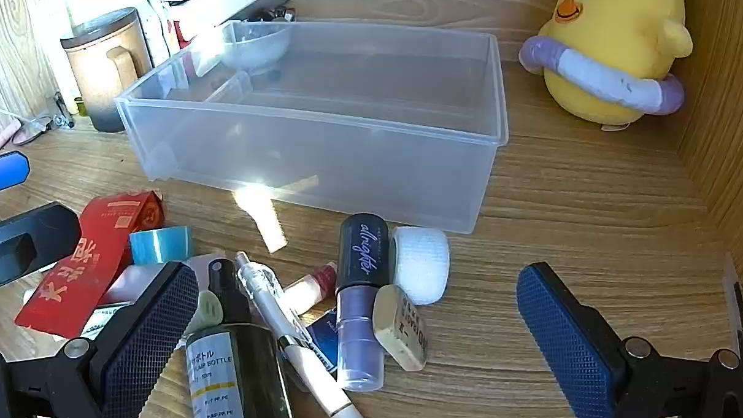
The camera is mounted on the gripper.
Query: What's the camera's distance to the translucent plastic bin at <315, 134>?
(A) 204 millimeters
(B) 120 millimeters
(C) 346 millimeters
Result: A
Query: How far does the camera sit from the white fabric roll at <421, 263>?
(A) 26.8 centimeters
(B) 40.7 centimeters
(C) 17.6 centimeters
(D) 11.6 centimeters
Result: C
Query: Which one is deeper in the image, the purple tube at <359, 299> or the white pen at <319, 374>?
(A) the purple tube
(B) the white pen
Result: A
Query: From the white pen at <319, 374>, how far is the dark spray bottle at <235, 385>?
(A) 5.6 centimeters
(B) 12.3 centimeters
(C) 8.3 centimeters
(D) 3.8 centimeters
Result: D
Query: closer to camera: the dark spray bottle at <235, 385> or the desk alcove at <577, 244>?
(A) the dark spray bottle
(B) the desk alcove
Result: A
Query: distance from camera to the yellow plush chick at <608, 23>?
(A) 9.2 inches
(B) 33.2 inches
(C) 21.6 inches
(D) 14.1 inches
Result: A
